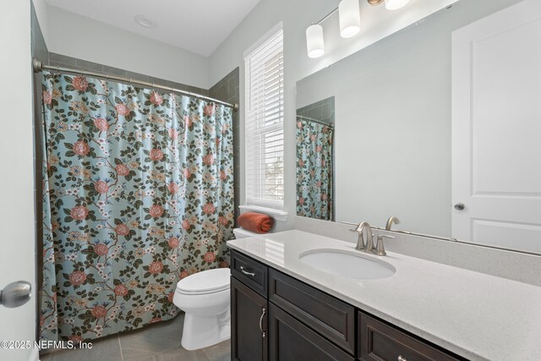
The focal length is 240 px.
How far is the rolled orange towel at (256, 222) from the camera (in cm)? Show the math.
Opposite edges: (237, 219), (274, 225)
True span ~ 29.7 cm
Span in the image = sqrt((274 - 237)**2 + (225 - 219)**2) = 37 px
Depth = focal length * true span / span in the image = 240 * 29.7 / 37 = 192.6 cm
